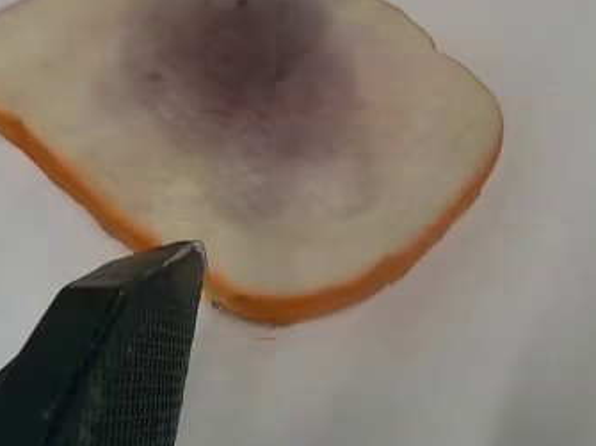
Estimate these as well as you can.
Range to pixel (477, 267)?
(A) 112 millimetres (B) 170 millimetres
(B) 170 millimetres
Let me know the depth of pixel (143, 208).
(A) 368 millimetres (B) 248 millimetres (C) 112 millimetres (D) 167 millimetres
(D) 167 millimetres
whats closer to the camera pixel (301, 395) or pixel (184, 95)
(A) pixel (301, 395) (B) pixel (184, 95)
(A) pixel (301, 395)
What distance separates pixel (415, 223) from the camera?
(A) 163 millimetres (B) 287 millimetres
(A) 163 millimetres
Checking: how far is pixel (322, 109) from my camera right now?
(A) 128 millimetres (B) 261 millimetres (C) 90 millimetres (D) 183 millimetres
(D) 183 millimetres
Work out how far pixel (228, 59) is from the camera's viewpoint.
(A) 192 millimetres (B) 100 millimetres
(A) 192 millimetres
